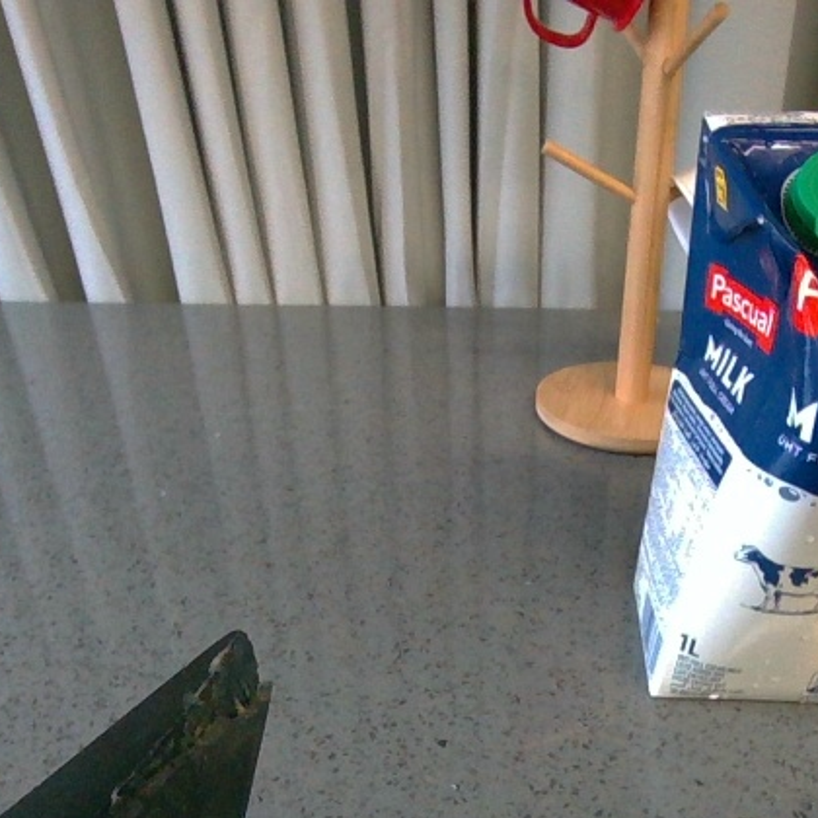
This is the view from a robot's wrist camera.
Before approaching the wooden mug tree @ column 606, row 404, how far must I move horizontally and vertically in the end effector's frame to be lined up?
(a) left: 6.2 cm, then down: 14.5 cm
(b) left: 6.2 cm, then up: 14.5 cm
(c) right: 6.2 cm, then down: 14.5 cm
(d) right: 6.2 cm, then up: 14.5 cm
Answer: (c) right: 6.2 cm, then down: 14.5 cm
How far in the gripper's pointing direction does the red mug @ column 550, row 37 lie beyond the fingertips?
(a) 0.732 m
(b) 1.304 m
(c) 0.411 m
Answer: (c) 0.411 m
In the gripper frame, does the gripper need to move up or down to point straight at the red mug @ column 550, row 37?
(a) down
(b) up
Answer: (b) up
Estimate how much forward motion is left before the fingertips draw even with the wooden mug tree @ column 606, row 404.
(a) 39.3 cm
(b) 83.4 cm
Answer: (a) 39.3 cm
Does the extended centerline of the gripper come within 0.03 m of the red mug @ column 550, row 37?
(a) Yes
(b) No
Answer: (b) No
